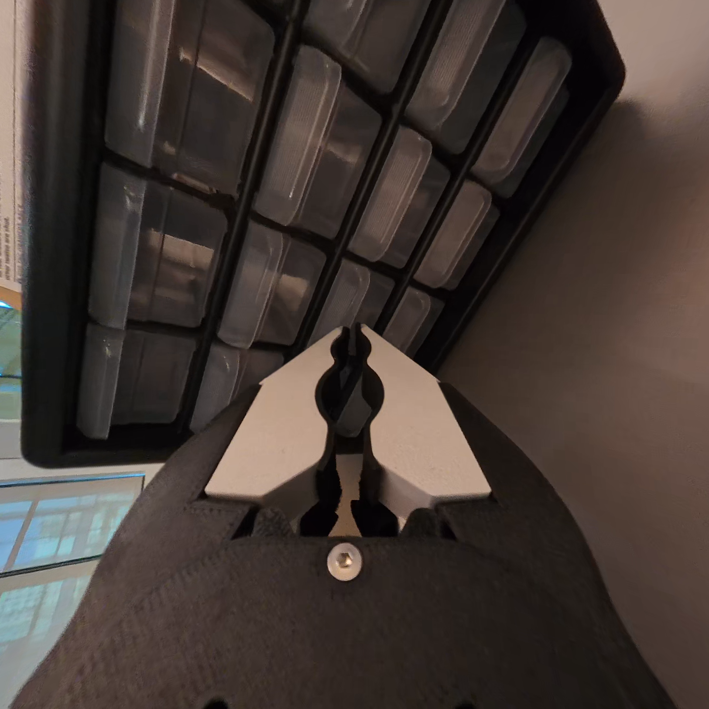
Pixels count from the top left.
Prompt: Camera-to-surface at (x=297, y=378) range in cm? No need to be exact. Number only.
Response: 10

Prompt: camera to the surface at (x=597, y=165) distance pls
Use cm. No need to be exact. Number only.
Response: 16

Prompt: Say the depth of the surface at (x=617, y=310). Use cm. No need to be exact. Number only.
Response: 14

